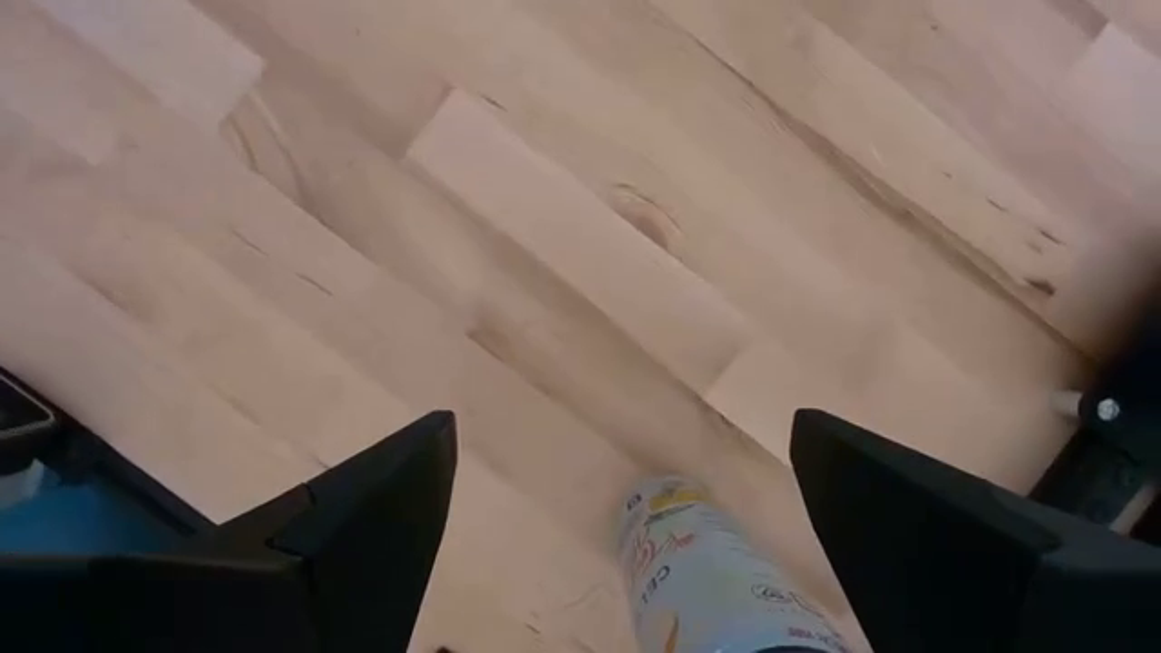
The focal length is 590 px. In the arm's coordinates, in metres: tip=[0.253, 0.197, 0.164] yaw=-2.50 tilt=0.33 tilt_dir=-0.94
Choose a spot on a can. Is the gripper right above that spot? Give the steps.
Can: at (715, 599)
Spot straight below the gripper: (600, 357)
Gap right in the image ≈ 0.028 m
Gap up in the image ≈ -0.057 m
Image right, in the arm's axes = (cos(yaw), sin(yaw)) = (cos(-2.50), sin(-2.50)) = (-0.801, -0.598)
Image up, in the arm's axes = (-sin(yaw), cos(yaw)) = (0.598, -0.801)
Move = gap right · image right + gap up · image up = 0.028 · (-0.801, -0.598) + (-0.057) · (0.598, -0.801) = (-0.057, 0.029) m
Target = tip + move = (0.253, 0.197) + (-0.057, 0.029) = (0.196, 0.226) m
Length of the move = √((-0.057)² + 0.029²) = 0.064 m
Lined up (within 0.02 m)? 0.064 ≥ 0.02, so no
